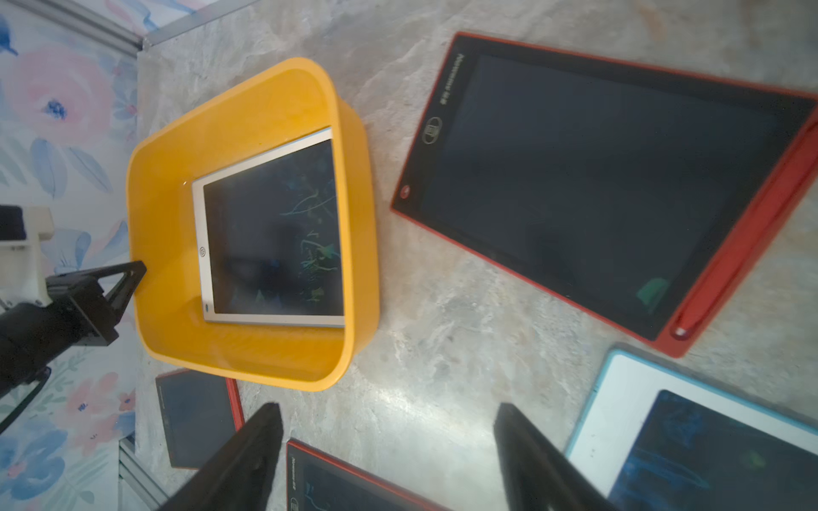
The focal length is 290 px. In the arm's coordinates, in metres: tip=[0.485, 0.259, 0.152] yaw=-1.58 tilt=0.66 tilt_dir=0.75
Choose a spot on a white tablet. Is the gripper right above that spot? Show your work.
White tablet: at (265, 205)
Spot straight below the gripper: (483, 326)
Gap right in the picture ≈ -0.242 m
Gap up in the picture ≈ 0.102 m
Picture right, in the arm's axes = (cos(yaw), sin(yaw)) = (cos(-1.58), sin(-1.58)) = (-0.009, -1.000)
Picture up, in the arm's axes = (-sin(yaw), cos(yaw)) = (1.000, -0.009)
Move = gap right × picture right + gap up × picture up = -0.242 × (-0.009, -1.000) + 0.102 × (1.000, -0.009) = (0.104, 0.241) m
Goal = tip + move = (0.485, 0.259) + (0.104, 0.241) = (0.589, 0.500) m
Length of the move = √(0.104² + 0.241²) = 0.262 m
Lined up (within 0.02 m)? 0.262 ≥ 0.02, so no
